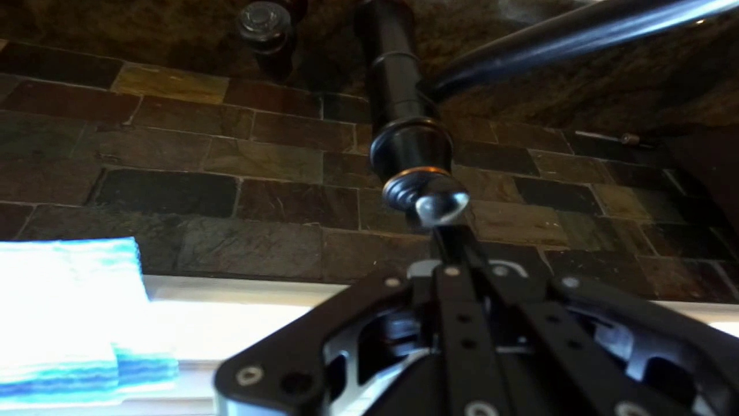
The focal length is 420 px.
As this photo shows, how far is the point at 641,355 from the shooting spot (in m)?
0.103

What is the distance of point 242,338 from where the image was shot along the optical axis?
28.6cm

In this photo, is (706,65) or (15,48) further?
(706,65)

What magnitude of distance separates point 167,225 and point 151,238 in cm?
1.5

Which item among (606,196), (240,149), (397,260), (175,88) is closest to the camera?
(397,260)

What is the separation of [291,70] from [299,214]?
6.44 inches

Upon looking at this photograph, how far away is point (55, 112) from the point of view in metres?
0.360

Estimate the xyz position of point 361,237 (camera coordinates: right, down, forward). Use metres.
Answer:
(-0.009, 0.022, 0.348)

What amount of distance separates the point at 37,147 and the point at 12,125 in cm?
3.4

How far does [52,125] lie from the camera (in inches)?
13.77

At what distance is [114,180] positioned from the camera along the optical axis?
0.329m

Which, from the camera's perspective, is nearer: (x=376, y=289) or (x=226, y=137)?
(x=376, y=289)

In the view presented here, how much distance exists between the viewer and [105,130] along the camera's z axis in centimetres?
35.9

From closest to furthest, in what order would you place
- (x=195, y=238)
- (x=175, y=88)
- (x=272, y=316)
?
1. (x=272, y=316)
2. (x=195, y=238)
3. (x=175, y=88)

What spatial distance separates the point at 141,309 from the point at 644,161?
22.05 inches

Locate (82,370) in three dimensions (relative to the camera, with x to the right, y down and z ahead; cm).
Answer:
(-18.8, 10.4, 27.5)

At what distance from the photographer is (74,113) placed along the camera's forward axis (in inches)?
14.31

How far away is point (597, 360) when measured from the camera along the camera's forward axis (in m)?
0.082

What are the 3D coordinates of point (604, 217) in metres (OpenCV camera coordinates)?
(0.239, 0.008, 0.436)

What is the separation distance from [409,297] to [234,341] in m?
0.206

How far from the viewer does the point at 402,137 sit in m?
0.258

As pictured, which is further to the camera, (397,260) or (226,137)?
(226,137)

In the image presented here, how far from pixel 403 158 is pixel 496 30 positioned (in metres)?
0.264
